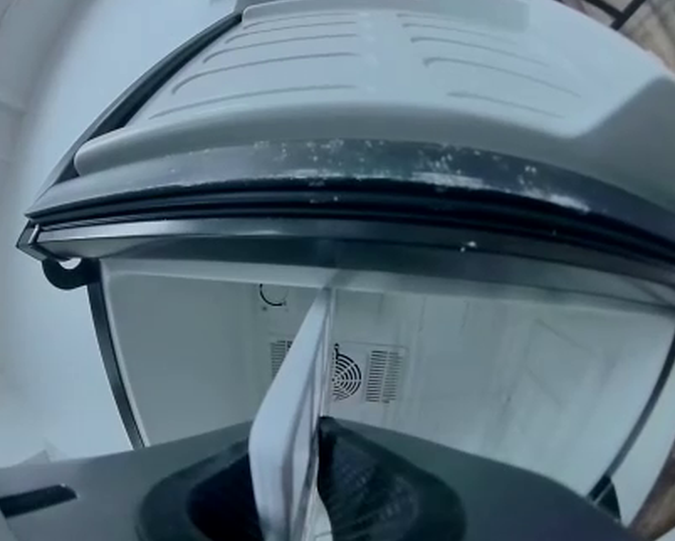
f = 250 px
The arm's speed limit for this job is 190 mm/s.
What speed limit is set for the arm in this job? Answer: The arm's speed limit is 190 mm/s.
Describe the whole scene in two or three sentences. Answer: The camera looks into an open, pale box-like compartment with a raised lid and a dark seal along the lid's edge. Vents can be seen on the inner wall, and the compartment looks mostly empty. A thin, flat piece stands upright in the middle, in front of the dark gripper.
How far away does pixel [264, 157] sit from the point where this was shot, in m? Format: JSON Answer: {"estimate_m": 0.068}
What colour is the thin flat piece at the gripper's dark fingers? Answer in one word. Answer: White
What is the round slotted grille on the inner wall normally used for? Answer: It lets air flow through while covering the opening behind it.
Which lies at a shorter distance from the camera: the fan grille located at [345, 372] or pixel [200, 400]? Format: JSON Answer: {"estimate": "pixel [200, 400]"}
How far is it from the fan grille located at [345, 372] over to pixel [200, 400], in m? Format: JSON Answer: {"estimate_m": 0.203}
